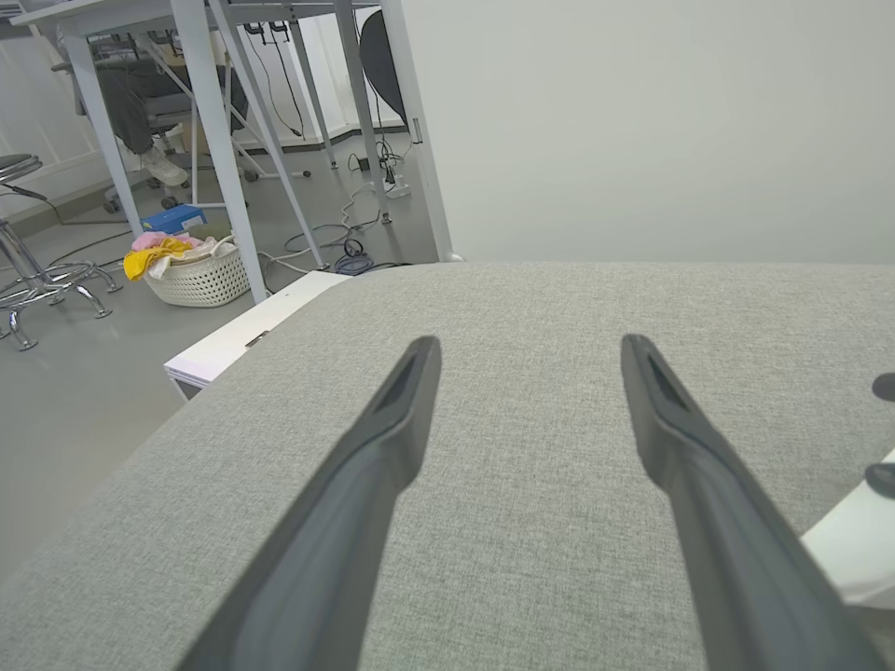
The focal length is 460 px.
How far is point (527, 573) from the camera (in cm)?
18.8
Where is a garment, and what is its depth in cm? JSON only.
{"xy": [173, 245], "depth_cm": 125.1}
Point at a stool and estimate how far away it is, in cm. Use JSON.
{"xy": [46, 282], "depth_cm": 127.8}
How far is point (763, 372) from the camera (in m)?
0.260
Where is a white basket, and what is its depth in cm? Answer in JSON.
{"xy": [202, 282], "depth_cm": 119.0}
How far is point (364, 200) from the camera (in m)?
1.917
